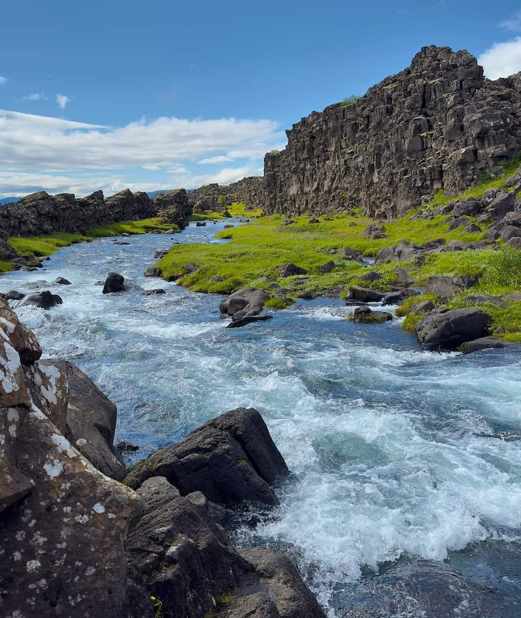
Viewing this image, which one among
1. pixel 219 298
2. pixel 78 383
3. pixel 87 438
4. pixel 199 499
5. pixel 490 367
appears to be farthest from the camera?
pixel 219 298

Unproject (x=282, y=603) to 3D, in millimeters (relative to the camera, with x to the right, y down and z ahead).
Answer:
(379, 5003, 8845)

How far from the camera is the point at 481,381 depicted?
79.6ft

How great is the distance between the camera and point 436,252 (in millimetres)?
58072

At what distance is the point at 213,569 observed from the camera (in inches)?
357

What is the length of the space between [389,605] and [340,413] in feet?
35.5

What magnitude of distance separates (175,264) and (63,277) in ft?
49.7

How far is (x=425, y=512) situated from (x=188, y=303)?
3690cm

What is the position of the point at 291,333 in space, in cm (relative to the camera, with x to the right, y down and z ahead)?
(209, 167, 3544)

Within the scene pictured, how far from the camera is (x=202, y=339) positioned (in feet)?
115

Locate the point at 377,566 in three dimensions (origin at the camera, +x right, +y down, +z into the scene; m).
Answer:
(2.79, 6.12, 12.30)

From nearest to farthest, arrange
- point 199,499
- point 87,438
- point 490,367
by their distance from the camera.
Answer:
point 199,499 → point 87,438 → point 490,367

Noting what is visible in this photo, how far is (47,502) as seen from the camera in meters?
6.39

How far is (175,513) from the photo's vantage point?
945 cm

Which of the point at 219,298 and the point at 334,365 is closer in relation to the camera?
the point at 334,365

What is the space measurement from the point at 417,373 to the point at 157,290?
34.0 meters

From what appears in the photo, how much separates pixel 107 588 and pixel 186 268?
60655 millimetres

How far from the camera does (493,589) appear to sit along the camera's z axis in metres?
11.2

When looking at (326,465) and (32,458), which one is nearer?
(32,458)

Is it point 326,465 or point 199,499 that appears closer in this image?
point 199,499

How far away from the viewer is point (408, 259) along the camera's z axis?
2289 inches

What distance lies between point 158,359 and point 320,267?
33.4 m

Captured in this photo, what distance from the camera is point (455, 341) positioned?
3037 centimetres
